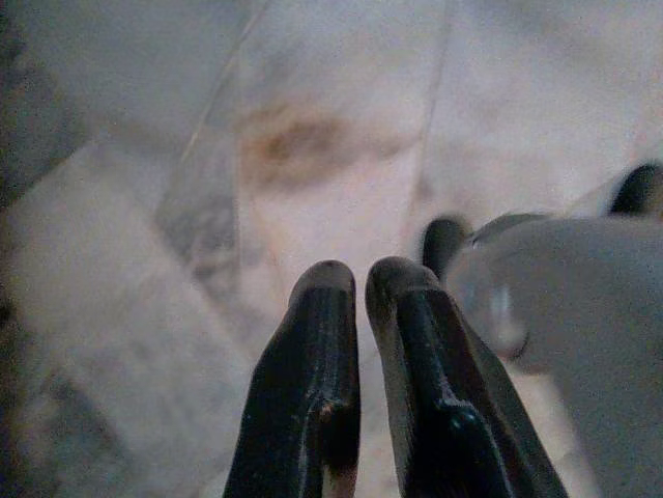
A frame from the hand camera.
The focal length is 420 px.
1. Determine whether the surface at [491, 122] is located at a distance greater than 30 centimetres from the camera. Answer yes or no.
Yes
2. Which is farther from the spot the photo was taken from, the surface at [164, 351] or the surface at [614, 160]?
The surface at [164, 351]
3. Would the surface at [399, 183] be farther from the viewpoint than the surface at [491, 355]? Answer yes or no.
Yes
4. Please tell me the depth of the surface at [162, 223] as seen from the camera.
63.4 centimetres
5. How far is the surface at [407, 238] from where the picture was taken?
61.0 centimetres
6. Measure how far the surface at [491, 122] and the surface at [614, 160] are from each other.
17.9 centimetres
